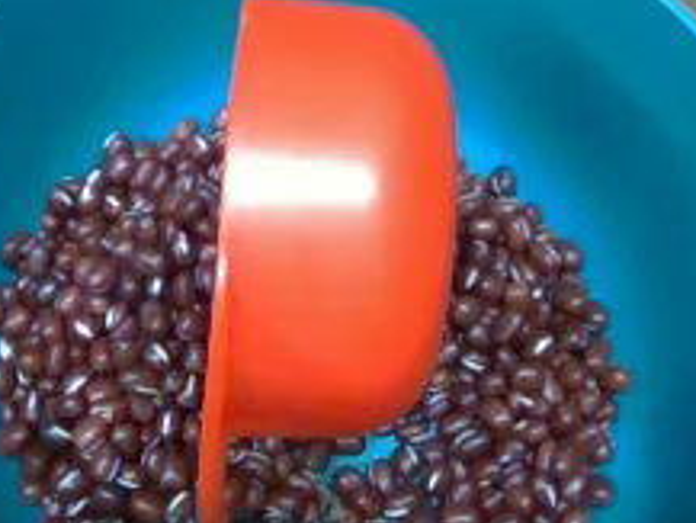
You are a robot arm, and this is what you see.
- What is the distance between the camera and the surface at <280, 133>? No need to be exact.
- about 11 cm
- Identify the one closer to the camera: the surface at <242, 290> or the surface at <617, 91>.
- the surface at <242, 290>
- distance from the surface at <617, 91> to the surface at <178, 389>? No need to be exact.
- about 11 cm
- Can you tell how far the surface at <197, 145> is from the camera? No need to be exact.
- about 24 cm
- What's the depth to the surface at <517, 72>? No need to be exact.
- about 22 cm
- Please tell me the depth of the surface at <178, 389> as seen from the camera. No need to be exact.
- about 21 cm
